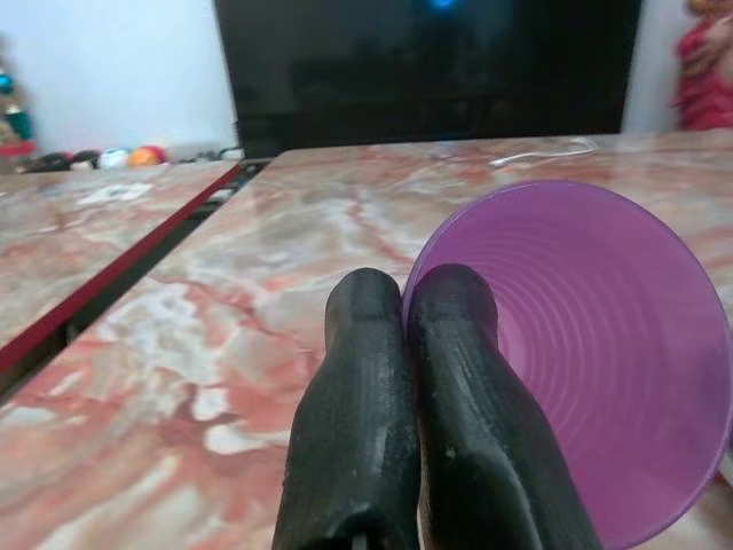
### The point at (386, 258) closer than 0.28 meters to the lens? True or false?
False

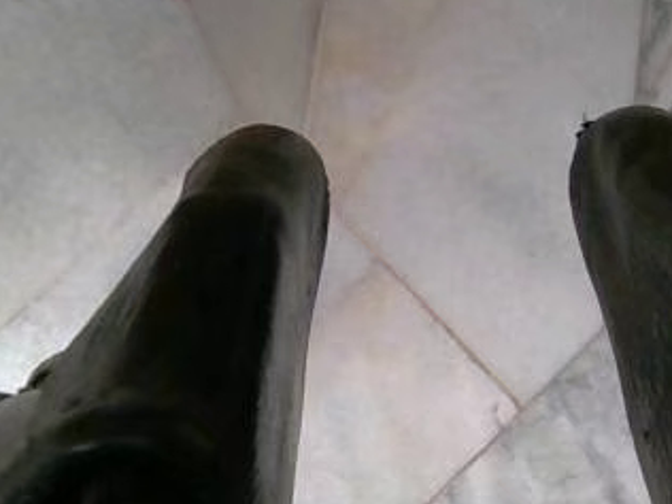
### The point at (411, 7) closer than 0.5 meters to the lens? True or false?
False

